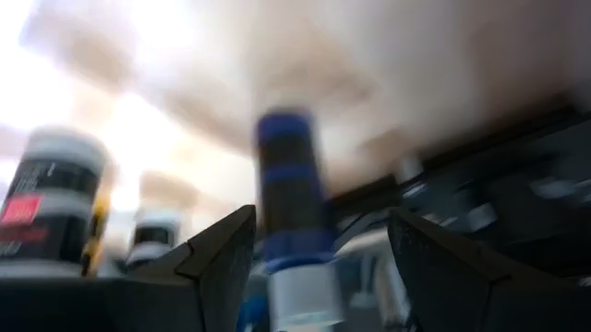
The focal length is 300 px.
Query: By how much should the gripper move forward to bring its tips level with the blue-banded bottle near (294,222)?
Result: 1.6 cm
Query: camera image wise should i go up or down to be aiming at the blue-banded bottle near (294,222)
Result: Down
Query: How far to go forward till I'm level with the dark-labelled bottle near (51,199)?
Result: 2.2 cm
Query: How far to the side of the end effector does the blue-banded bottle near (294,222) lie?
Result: 1.2 cm left
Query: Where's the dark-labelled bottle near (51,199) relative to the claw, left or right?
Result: Left
